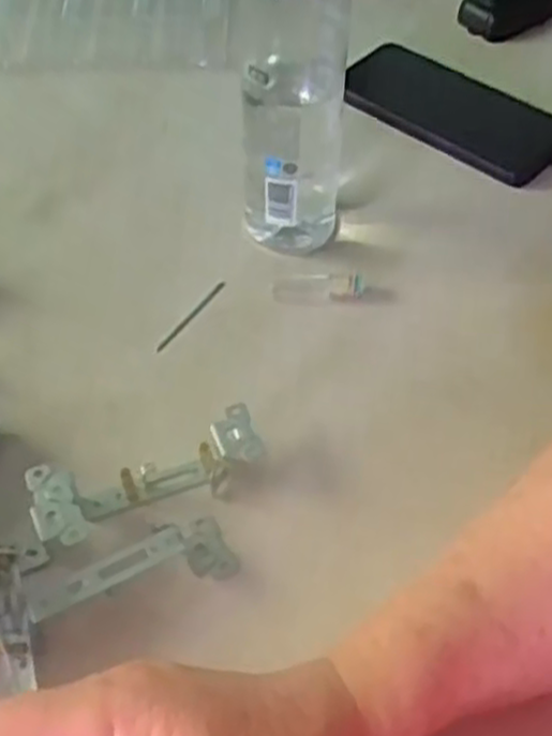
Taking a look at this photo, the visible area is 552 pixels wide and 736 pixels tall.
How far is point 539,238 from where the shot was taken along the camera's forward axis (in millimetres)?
513

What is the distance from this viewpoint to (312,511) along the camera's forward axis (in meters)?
0.40

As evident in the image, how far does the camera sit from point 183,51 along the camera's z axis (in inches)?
24.56

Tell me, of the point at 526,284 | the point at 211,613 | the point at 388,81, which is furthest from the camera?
the point at 388,81

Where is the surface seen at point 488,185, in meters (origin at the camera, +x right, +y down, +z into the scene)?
(0.140, -0.120, 0.549)

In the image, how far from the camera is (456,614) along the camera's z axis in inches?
12.02

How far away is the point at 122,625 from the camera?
36.9 cm

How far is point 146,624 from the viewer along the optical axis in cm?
36.9

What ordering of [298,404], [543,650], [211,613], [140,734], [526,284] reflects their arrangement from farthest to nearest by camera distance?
[526,284] → [298,404] → [211,613] → [543,650] → [140,734]

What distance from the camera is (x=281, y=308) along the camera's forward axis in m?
0.48

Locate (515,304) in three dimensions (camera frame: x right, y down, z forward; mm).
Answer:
(139, -37, 484)

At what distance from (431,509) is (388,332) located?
11.9cm

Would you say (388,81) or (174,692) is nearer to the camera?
(174,692)

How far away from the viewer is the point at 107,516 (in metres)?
0.40

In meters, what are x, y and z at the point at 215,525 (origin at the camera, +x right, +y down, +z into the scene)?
(-0.028, 0.074, 0.394)

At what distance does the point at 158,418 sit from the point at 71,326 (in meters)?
0.08

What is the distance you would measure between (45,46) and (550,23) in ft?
1.33

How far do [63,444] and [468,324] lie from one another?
232 millimetres

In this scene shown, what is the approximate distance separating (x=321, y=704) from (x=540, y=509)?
117 mm

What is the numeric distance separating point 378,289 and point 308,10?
15.9cm

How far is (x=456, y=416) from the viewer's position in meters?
0.43

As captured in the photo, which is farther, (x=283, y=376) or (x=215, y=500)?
(x=283, y=376)

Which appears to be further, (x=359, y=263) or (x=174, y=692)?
(x=359, y=263)
